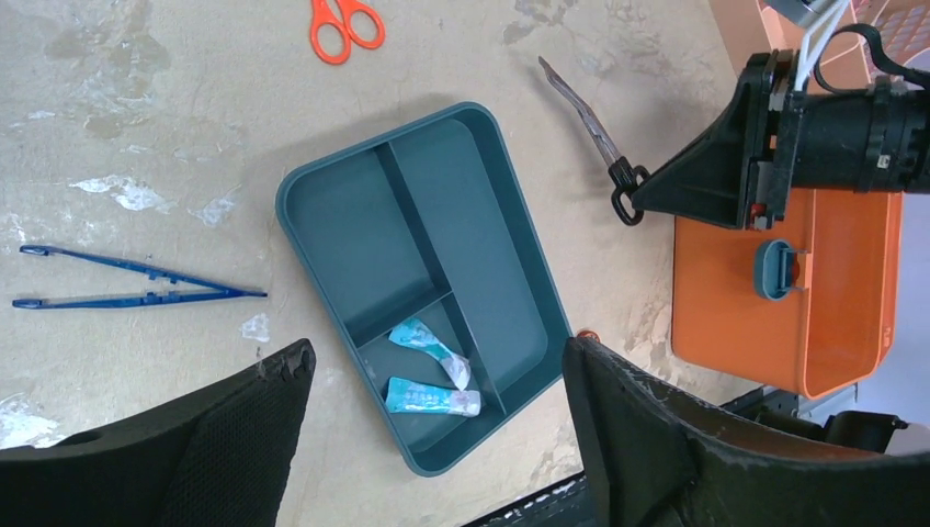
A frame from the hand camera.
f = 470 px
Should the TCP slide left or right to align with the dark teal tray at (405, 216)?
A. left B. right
A
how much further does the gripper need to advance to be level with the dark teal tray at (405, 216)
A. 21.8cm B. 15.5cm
B
